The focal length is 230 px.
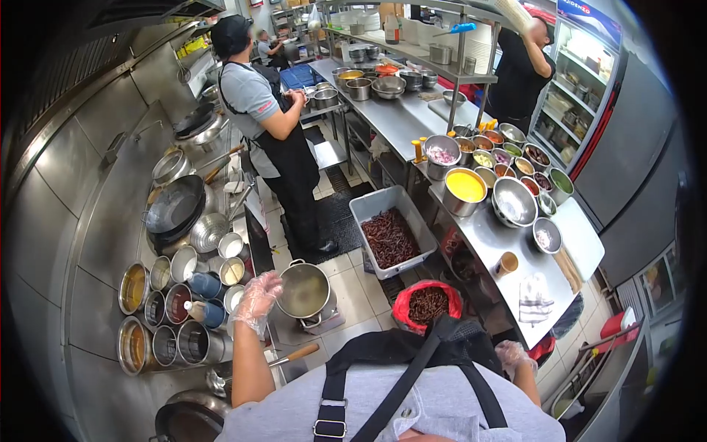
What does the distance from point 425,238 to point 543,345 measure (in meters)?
0.958

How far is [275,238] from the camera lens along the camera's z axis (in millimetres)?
1806

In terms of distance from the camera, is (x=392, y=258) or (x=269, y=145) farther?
(x=392, y=258)

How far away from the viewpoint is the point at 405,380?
20.7cm

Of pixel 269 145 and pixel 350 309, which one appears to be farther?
pixel 350 309

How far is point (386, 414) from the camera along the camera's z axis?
163mm

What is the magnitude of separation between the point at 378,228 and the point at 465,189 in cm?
65.4

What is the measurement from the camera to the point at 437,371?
22.6 centimetres

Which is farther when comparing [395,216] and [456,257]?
[395,216]

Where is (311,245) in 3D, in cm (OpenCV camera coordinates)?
(-25.2, 14.8, 152.1)

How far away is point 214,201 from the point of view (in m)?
1.136

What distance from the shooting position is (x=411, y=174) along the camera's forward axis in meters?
1.108

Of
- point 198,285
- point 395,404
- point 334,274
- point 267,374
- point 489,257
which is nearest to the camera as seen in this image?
point 395,404

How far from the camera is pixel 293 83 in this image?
257.0 cm

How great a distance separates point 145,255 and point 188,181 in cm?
61.9

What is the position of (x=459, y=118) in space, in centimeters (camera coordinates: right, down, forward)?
(64.5, -61.6, 109.9)

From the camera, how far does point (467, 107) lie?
1158 millimetres

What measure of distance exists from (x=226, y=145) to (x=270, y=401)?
6.271 ft

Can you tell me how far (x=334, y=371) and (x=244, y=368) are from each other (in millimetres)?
237

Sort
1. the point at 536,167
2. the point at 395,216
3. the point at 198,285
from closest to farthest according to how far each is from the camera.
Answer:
the point at 198,285 < the point at 536,167 < the point at 395,216

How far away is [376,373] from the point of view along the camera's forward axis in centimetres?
24.3

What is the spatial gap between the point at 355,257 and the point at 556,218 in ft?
4.481

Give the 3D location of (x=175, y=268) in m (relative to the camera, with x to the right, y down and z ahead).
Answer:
(-0.797, 0.203, 0.798)
